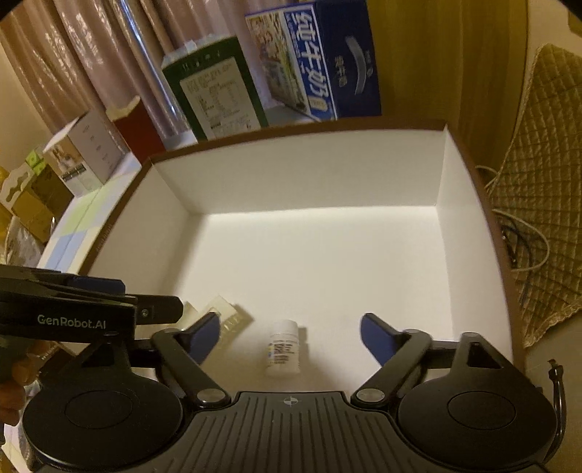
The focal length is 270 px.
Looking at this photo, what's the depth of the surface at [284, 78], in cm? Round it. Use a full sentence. The camera sees the surface at [284, 78] at a depth of 46 centimeters.
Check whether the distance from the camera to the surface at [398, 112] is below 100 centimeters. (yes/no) yes
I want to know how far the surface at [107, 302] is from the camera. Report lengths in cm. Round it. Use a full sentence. In camera coordinates, the surface at [107, 302] has a depth of 11 centimeters.
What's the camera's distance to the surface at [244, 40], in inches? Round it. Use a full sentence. From the lens, the surface at [244, 40] is about 39 inches away.
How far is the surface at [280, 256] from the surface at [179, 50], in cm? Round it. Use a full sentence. A straight line from the surface at [280, 256] to the surface at [179, 50] would be 49 centimeters long.
